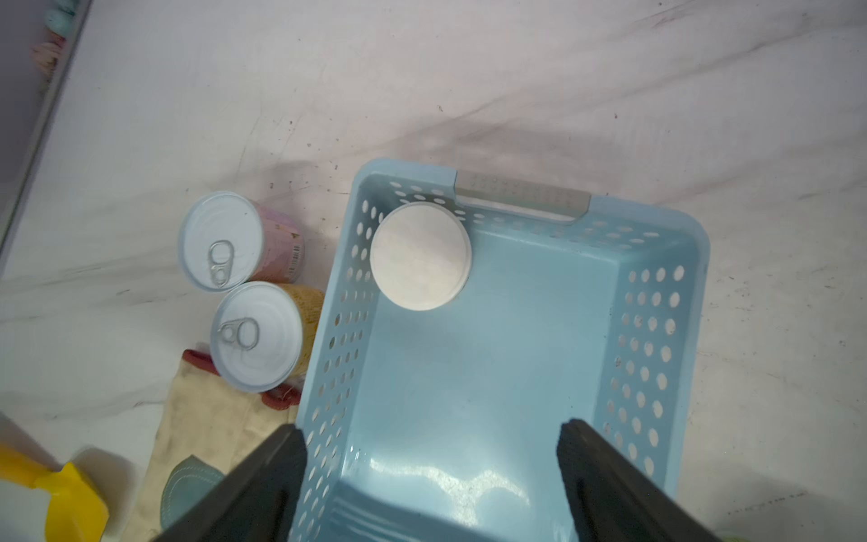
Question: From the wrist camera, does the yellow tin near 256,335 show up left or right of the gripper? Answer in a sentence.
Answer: Relative to the gripper, the yellow tin near 256,335 is on the left.

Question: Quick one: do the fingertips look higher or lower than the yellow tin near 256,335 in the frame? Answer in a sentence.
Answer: The fingertips are lower in the frame.

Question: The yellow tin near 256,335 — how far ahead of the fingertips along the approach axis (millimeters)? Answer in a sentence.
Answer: The approach-axis offset between the TCP and the yellow tin near 256,335 is 116 mm.

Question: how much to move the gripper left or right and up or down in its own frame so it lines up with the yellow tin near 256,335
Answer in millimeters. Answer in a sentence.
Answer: The sideways and vertical offset from the gripper's axis to the yellow tin near 256,335 is 129 mm to the left and 56 mm down.

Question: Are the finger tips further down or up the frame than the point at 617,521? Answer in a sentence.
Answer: The finger tips are further up in the frame.

